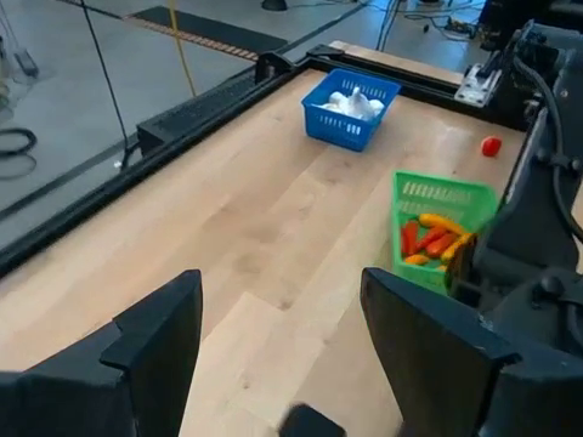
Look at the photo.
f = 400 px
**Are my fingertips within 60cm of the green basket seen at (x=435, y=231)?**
Yes

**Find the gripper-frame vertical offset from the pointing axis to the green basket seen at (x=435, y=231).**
Down: 10.7cm

